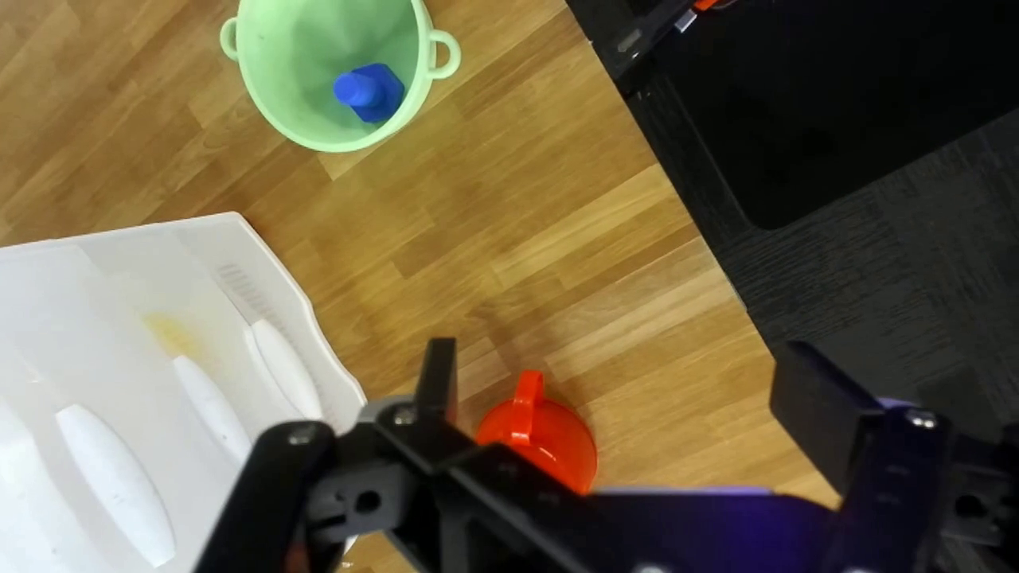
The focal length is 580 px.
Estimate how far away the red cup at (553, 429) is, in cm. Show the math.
Real size: about 9.4 cm
Opposite edges: (501, 403), (597, 451)
Apparent size = sqrt((597 - 501)^2 + (451 - 403)^2) = 107 px
Depth = focal length * real size / apparent size = 580 * 9.4 / 107 = 51.0 cm
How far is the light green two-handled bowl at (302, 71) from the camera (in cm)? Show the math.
Real size: about 16.3 cm
Opposite edges: (242, 76), (449, 76)
Apparent size = 449 - 242 = 207 px
Depth = focal length * real size / apparent size = 580 * 16.3 / 207 = 45.7 cm
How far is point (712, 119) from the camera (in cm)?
44.0
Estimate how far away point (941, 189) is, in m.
1.105
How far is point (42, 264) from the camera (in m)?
0.297
